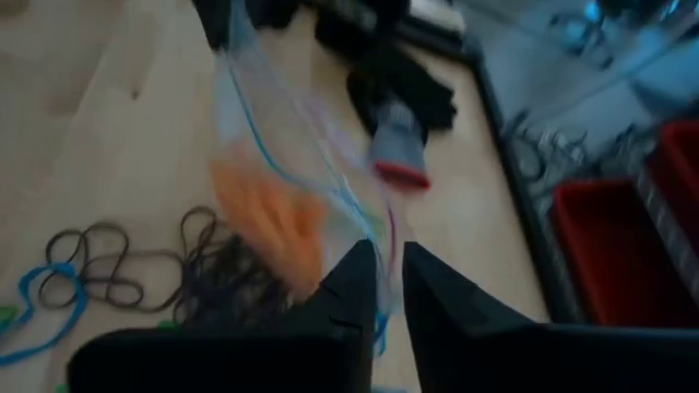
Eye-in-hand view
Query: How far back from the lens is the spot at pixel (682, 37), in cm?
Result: 320.0 cm
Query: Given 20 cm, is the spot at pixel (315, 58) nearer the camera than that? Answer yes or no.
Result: no
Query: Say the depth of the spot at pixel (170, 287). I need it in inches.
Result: 10.8 in
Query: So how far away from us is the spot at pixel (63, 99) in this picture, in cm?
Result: 31.2 cm
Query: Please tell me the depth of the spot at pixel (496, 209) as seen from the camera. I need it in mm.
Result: 485 mm
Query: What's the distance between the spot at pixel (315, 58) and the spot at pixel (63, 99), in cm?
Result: 28.7 cm
